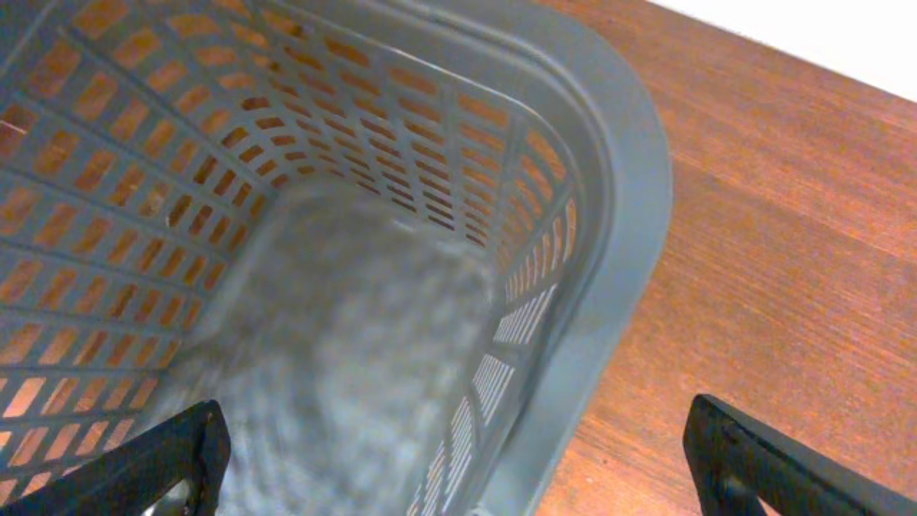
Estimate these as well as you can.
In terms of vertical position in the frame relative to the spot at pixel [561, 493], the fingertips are further up.
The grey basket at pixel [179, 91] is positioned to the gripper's left.
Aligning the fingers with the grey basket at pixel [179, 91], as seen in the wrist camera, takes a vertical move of 1.6 inches up.
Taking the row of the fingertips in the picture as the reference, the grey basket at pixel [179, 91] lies above it.
